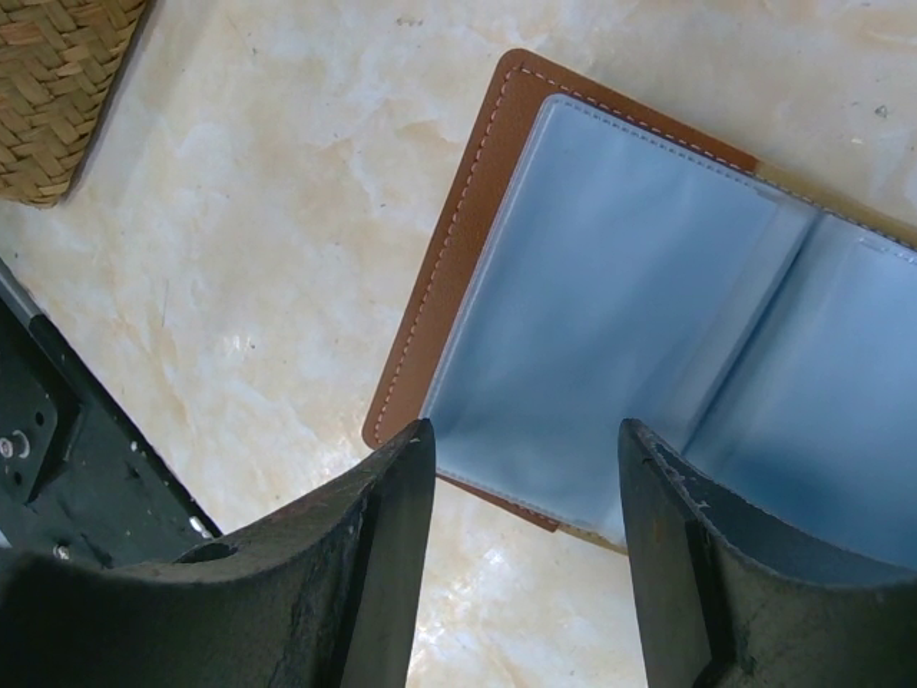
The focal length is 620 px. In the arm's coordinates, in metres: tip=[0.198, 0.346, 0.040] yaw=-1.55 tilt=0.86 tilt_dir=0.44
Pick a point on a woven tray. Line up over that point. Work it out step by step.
Woven tray: at (30, 53)
Going straight down, the gripper lands at: (527, 433)
Gap right in the picture ~ -0.178 m
Gap up in the picture ~ 0.111 m
Picture right, in the arm's axes = (cos(yaw), sin(yaw)) = (cos(-1.55), sin(-1.55)) = (0.021, -1.000)
Picture up, in the arm's axes = (-sin(yaw), cos(yaw)) = (1.000, 0.021)
Move = gap right * picture right + gap up * picture up = -0.178 * (0.021, -1.000) + 0.111 * (1.000, 0.021) = (0.107, 0.180) m
Target = tip + move = (0.198, 0.346) + (0.107, 0.180) = (0.305, 0.526) m
Distance to move = sqrt(0.107**2 + 0.180**2) = 0.209 m
Lined up already (within 0.02 m)? 0.209 >= 0.02, so no
